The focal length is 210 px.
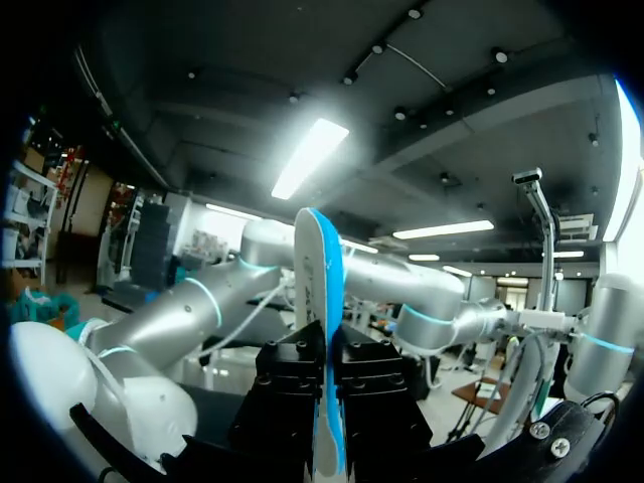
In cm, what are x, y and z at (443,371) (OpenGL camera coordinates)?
(170.4, -184.2, -240.3)

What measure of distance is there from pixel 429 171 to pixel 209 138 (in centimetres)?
350.2

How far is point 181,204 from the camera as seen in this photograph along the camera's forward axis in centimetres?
410.6

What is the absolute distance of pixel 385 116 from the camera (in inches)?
77.53

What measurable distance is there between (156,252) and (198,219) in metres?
3.27

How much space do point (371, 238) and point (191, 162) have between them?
15.046 ft

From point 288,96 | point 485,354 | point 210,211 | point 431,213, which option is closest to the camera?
point 288,96

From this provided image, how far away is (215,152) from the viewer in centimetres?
323.6

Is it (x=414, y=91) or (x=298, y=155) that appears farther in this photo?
(x=298, y=155)

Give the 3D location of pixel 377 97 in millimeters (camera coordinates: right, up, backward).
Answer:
(512, 1529, -1737)

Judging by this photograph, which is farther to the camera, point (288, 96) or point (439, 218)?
point (439, 218)

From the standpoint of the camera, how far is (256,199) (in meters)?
4.56

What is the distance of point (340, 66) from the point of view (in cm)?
145.4

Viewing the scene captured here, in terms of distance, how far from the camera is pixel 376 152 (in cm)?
254.4

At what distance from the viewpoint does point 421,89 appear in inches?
57.70

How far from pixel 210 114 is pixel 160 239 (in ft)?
6.41

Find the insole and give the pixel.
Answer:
(321,292)

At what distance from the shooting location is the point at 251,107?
215.6 cm
